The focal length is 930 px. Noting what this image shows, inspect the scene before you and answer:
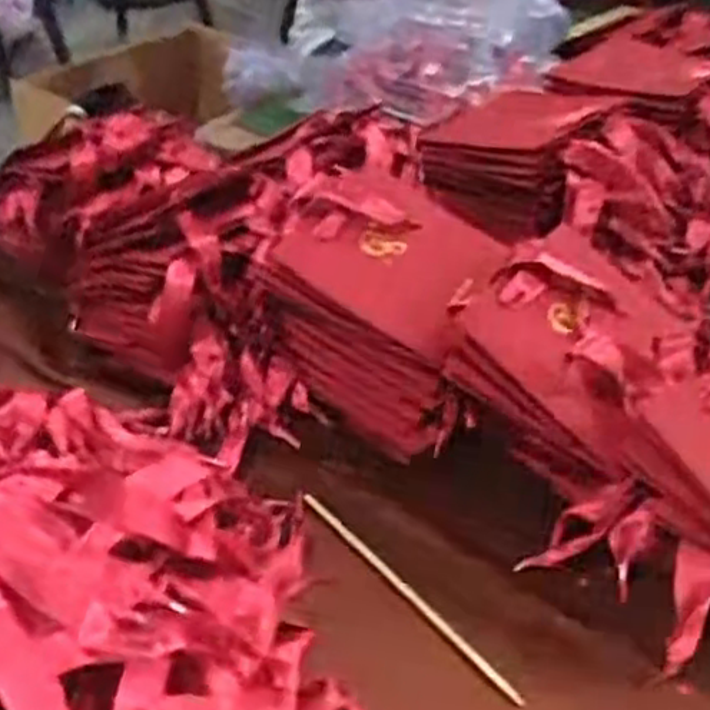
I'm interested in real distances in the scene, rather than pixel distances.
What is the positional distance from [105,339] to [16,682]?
38.3 centimetres

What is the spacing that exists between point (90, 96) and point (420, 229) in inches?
39.86

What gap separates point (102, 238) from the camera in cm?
72.7

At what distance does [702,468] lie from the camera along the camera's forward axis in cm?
53.0

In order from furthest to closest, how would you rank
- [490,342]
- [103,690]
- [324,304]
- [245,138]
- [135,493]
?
1. [245,138]
2. [324,304]
3. [490,342]
4. [135,493]
5. [103,690]

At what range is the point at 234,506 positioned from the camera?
0.563 m

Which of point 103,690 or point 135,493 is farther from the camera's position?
point 135,493

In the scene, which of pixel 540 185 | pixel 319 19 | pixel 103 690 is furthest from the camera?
pixel 319 19

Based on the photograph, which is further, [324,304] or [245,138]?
[245,138]

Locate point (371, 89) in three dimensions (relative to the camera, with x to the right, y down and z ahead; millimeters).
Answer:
(19, -304, 1069)

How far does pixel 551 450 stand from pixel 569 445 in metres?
0.017

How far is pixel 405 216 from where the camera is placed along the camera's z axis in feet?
2.250

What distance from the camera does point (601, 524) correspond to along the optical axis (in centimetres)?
55.7

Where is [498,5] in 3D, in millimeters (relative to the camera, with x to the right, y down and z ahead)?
(163, -396, 1061)

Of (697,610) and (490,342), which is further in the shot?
(490,342)

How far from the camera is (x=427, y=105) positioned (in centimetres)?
101.7

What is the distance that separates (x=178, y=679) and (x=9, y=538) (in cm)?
10.4

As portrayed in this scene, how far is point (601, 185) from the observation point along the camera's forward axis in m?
0.766

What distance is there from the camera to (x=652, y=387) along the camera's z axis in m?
0.566

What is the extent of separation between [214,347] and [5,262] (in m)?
0.304

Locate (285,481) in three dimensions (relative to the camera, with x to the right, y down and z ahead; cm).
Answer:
(-4.9, 8.9, 65.0)

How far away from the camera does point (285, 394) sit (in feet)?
2.238

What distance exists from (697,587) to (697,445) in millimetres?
80
